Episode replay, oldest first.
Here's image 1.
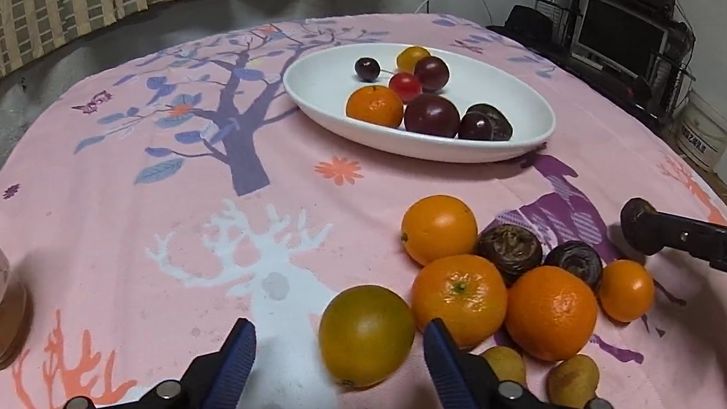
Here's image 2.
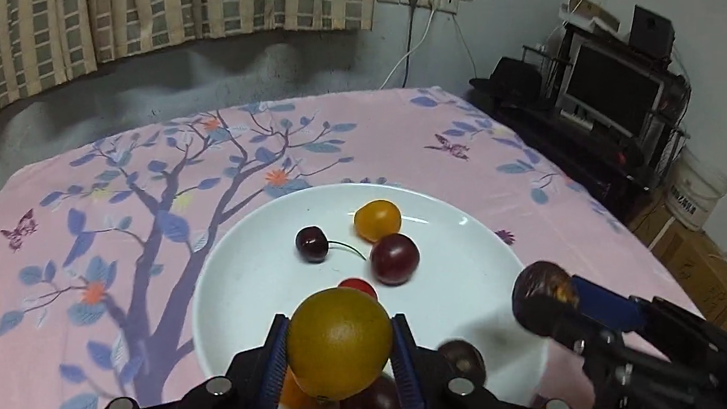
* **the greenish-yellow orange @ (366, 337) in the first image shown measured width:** 39 millimeters
